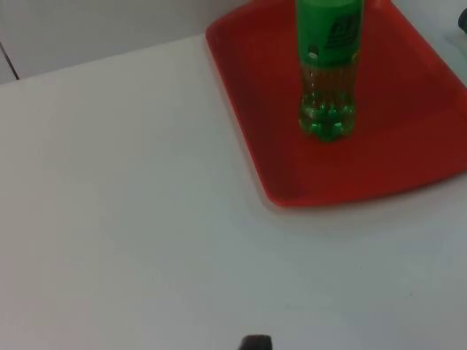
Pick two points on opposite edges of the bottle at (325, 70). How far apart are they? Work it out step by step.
Real size ≈ 5.4 cm
Endpoints: (301, 70), (356, 70)
Size in the image = 356 - 301 = 55 px
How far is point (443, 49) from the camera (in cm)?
69.1
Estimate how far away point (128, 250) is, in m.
0.508
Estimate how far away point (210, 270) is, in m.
0.489
